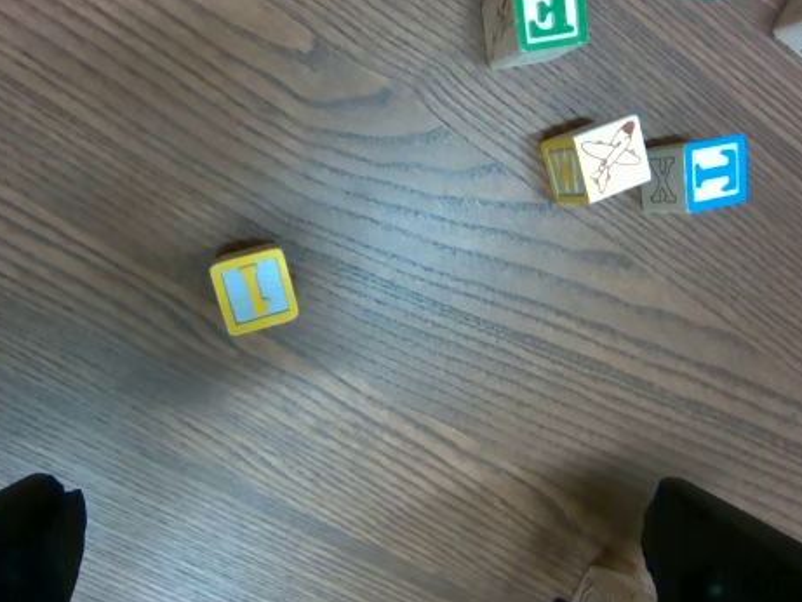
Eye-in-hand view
To push the yellow cube near (249, 274) off the nearer of the photo's left and right edges, which side of it do I poke, left or right? -> Right.
Does nudging the yellow cube near (249, 274) toward the left edge of the picture mean closing in on the wooden cube near (594, 157) sideways? -> No.
